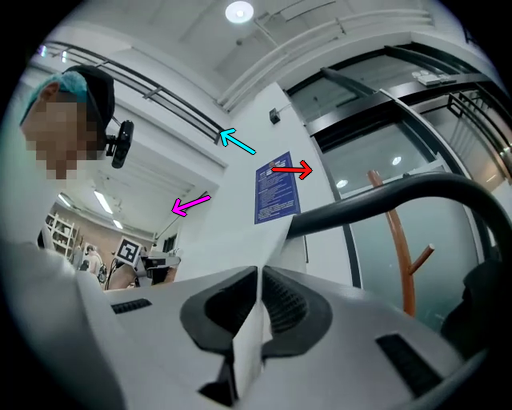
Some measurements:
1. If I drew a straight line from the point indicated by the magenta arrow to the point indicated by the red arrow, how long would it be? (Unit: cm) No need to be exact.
Around 304 centimetres.
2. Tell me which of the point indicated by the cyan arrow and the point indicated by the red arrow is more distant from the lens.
The point indicated by the cyan arrow.
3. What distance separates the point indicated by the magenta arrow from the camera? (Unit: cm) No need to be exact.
Around 255 centimetres.
